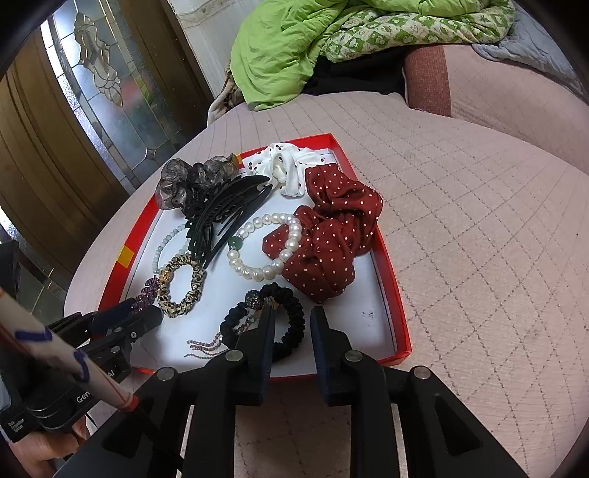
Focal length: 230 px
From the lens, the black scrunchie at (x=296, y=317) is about 5.4 in away.
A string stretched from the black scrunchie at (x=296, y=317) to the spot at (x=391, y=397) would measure 3.2 in.
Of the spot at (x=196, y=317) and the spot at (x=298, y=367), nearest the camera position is the spot at (x=298, y=367).
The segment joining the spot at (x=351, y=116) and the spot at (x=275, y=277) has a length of 13.4 in.
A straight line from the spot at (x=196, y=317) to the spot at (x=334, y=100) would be 18.9 in long.
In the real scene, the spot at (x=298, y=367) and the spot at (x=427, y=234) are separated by 5.8 in, point to point.
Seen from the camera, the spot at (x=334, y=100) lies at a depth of 15.8 in.
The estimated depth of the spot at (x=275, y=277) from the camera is 6.5 in.
